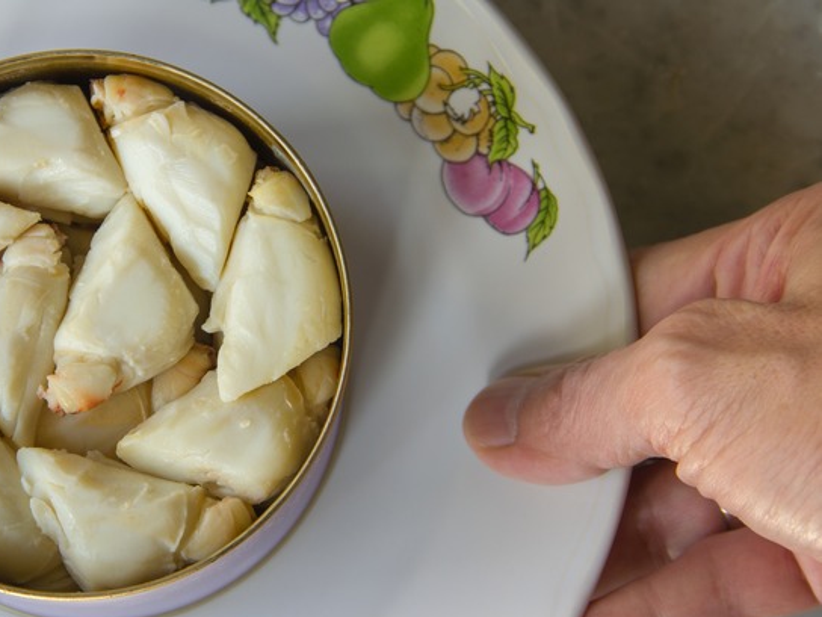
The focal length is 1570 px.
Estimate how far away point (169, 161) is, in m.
0.25
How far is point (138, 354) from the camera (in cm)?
24.9
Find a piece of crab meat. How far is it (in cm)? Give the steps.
Position in the image: (123, 517)
Opposite edges: (26, 490), (228, 542)
Apparent size = sqrt((228 - 26)**2 + (542 - 490)**2) = 209 px
True size ~ 3.3 cm
Depth = focal length * true size / apparent size = 1570 * 3.3 / 209 = 24.8 cm
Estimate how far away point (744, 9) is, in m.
0.32
